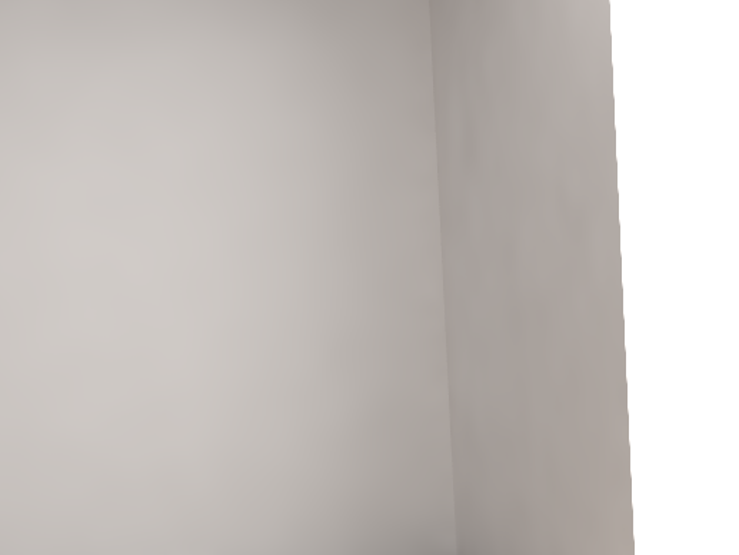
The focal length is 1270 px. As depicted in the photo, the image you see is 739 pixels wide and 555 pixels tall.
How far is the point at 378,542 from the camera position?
5115mm

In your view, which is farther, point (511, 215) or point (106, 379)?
point (106, 379)

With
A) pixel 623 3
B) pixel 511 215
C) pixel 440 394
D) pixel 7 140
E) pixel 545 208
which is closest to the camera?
pixel 623 3

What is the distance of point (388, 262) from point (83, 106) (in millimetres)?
1358

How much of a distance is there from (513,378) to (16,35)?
2307 millimetres

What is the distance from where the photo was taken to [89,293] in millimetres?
4899

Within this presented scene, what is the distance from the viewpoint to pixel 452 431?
518 centimetres

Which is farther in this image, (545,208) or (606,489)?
(545,208)

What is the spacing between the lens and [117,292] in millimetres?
4922

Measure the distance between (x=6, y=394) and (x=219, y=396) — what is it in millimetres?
833

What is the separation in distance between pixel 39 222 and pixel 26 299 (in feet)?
1.00

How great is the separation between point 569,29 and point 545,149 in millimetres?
397

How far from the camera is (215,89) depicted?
5050 mm

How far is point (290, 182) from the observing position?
5105mm

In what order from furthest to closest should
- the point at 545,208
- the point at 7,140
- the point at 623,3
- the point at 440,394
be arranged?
the point at 440,394 → the point at 7,140 → the point at 545,208 → the point at 623,3

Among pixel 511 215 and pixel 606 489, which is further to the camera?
pixel 511 215

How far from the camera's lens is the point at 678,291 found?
361cm

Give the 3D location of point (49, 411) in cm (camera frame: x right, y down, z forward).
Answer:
(-125, 52, 484)

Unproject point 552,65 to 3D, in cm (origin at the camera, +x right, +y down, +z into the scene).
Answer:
(56, -65, 402)

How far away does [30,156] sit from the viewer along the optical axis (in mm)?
4870

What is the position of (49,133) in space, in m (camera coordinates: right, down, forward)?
(-1.24, -0.56, 4.89)

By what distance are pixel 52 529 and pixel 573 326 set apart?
7.29 ft

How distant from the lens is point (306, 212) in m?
5.11
